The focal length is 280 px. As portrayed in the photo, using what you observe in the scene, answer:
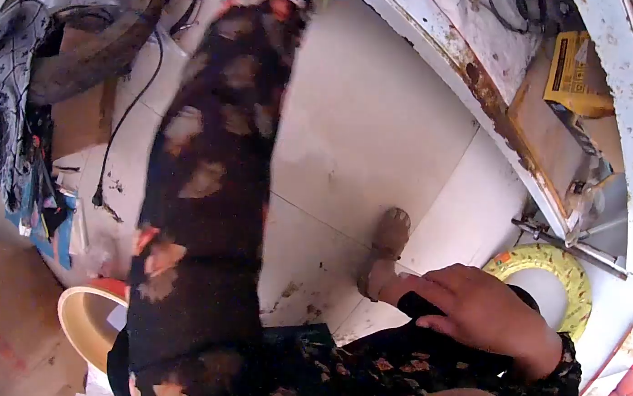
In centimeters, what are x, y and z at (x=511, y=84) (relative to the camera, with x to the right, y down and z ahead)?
(36.6, -21.0, 40.4)

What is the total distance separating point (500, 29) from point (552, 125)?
10.31 inches

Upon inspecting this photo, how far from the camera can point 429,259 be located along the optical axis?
30.65 inches

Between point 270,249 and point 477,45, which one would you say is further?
point 270,249

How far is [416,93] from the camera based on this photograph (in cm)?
55.3

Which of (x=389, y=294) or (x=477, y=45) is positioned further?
(x=389, y=294)

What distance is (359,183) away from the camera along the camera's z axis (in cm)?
63.8

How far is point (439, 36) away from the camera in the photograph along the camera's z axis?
0.346 m

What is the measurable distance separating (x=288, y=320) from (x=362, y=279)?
0.238m

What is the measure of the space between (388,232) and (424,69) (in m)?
0.402

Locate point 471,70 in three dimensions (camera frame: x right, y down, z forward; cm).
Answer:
(25.1, -20.7, 37.5)

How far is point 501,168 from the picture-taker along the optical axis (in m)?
0.731

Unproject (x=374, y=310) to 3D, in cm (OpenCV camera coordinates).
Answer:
(16.7, 34.9, 79.8)

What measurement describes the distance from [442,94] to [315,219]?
1.363ft

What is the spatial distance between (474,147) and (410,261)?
379 millimetres

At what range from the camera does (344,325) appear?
0.784 m

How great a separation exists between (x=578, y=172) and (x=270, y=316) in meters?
0.940

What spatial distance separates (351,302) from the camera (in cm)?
75.8

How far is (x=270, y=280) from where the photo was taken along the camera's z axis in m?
0.668

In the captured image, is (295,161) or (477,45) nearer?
(477,45)

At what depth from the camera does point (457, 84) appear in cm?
39.1
